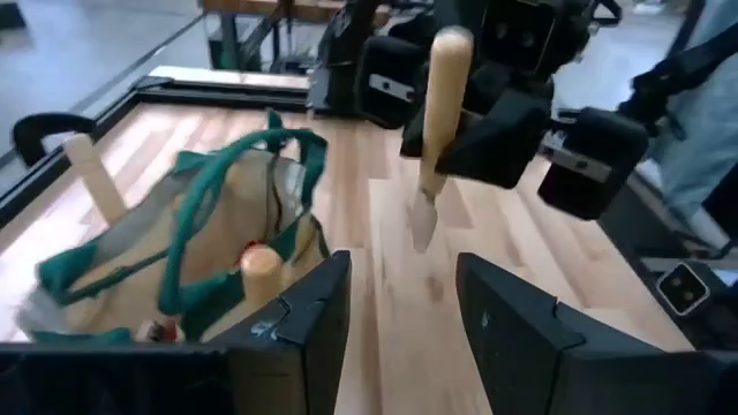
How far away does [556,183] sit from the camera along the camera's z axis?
247 millimetres

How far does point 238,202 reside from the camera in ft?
0.990

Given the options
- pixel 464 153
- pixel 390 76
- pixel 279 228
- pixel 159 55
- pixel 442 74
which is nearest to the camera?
pixel 442 74

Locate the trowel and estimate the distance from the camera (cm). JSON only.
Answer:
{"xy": [436, 127], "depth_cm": 18.8}

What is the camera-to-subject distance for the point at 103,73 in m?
2.951

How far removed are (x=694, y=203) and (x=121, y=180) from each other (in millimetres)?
2579

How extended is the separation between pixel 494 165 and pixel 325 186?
342 millimetres

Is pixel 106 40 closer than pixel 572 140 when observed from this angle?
No

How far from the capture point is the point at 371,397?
12.28 inches

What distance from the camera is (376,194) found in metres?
0.536

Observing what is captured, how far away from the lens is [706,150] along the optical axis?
188.5cm

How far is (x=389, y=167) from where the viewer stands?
0.593 m

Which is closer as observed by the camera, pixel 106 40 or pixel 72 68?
pixel 72 68

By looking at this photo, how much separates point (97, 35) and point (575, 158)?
4714 millimetres

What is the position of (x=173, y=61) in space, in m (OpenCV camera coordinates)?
(-1.757, -1.324, 3.291)

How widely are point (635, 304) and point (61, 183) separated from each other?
0.723 meters

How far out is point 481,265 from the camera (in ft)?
0.308

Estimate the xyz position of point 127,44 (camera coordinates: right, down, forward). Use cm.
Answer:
(-229.8, -156.8, 348.1)
